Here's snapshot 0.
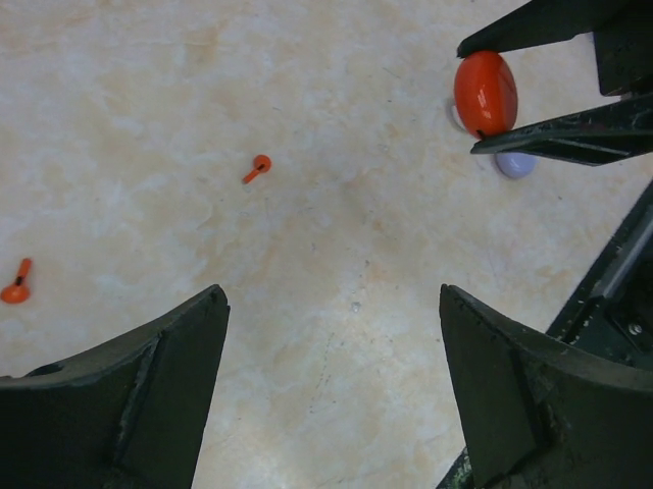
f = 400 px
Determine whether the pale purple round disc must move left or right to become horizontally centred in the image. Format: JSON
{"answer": "left"}
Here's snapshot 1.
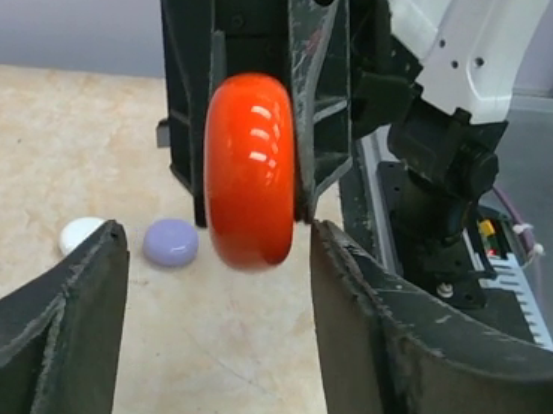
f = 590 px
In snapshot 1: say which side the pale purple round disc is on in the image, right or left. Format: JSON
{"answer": "left"}
